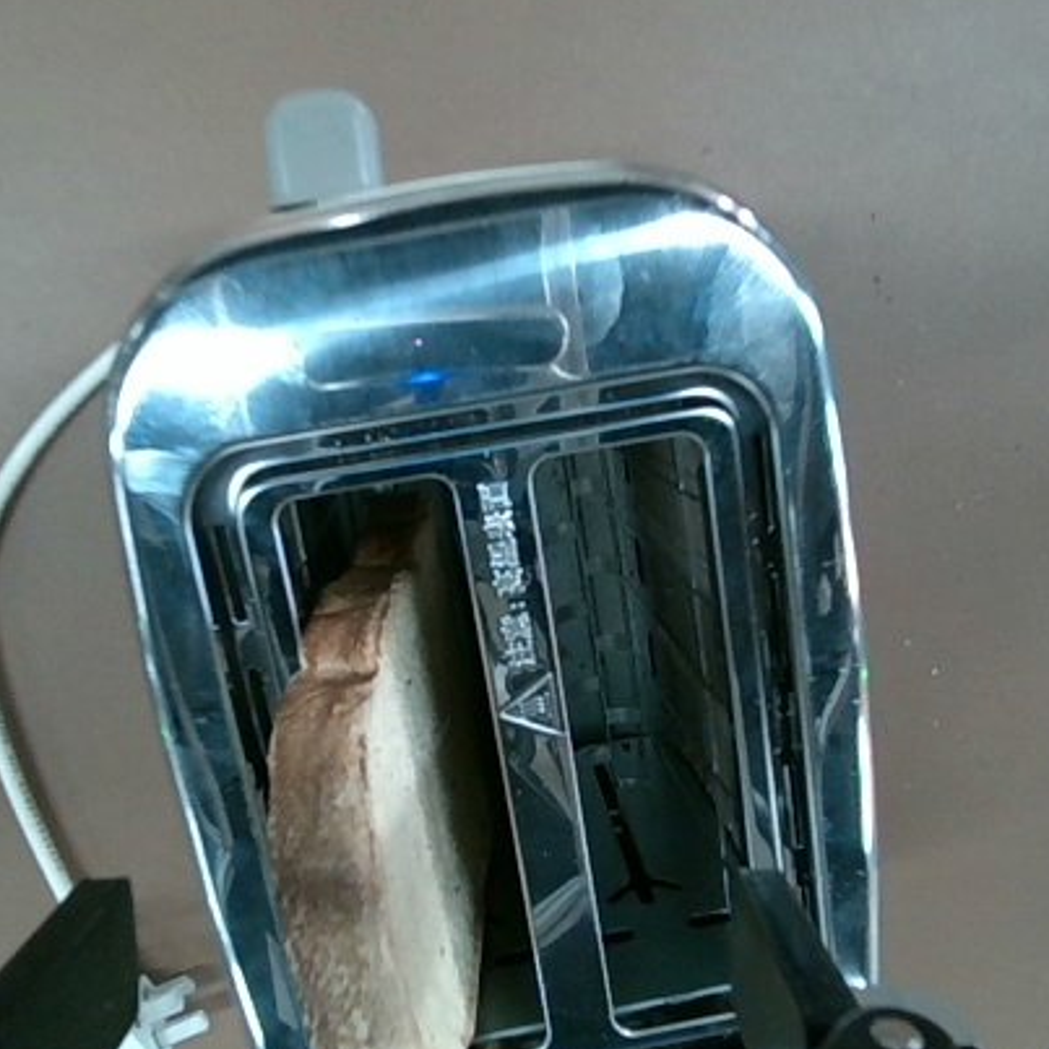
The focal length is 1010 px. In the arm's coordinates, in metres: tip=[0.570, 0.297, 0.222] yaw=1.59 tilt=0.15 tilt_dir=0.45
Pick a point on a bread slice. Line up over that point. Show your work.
Bread slice: at (381, 719)
Going straight down, the gripper lands at: (438, 756)
Error right in the image ≈ -0.011 m
Error up in the image ≈ 0.019 m
Image right, in the arm's axes = (cos(yaw), sin(yaw)) = (cos(1.59), sin(1.59)) = (-0.019, 1.000)
Image up, in the arm's axes = (-sin(yaw), cos(yaw)) = (-1.000, -0.019)
Move = error right × image right + error up × image up = -0.011 × (-0.019, 1.000) + 0.019 × (-1.000, -0.019) = (-0.019, -0.011) m
New position = tip + move = (0.570, 0.297) + (-0.019, -0.011) = (0.551, 0.286) m
Distance to move = √((-0.019)² + (-0.011)²) = 0.022 m
Lined up before the move (within 0.02 m)? 0.022 ≥ 0.02, so no
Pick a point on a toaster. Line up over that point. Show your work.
Toaster: at (573, 355)
Going straight down, the gripper lands at: (438, 756)
Error right in the image ≈ 0.029 m
Error up in the image ≈ 0.083 m
Image right, in the arm's axes = (cos(yaw), sin(yaw)) = (cos(1.59), sin(1.59)) = (-0.019, 1.000)
Image up, in the arm's axes = (-sin(yaw), cos(yaw)) = (-1.000, -0.019)
Move = error right × image right + error up × image up = 0.029 × (-0.019, 1.000) + 0.083 × (-1.000, -0.019) = (-0.084, 0.027) m
New position = tip + move = (0.570, 0.297) + (-0.084, 0.027) = (0.486, 0.324) m
Distance to move = √((-0.084)² + 0.027²) = 0.088 m
Lined up before the move (within 0.02 m)? 0.088 ≥ 0.02, so no
